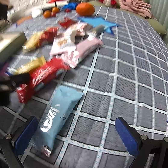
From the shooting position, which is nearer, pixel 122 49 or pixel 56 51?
pixel 56 51

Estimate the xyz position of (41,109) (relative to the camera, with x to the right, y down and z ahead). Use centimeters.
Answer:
(-5.4, 3.3, 10.7)

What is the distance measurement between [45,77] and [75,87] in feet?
0.147

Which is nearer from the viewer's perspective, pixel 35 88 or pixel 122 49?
pixel 35 88

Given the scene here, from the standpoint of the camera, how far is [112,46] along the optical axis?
202 mm

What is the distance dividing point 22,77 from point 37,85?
2.4cm

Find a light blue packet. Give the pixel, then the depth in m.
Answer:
[58,115], 0.101 m

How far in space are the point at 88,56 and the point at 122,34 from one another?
18.9 centimetres

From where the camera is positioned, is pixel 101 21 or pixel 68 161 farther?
pixel 101 21

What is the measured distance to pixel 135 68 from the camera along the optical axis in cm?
17.2

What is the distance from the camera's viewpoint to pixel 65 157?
78 millimetres

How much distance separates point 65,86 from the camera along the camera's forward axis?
0.420 ft

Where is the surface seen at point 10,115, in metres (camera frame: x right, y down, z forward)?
(-0.102, 0.042, 0.095)

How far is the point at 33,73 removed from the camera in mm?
119

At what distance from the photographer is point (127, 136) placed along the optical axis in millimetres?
70

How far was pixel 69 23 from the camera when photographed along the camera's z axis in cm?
22.1

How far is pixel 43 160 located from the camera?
0.073m

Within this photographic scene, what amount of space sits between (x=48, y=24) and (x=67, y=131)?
33.1 cm
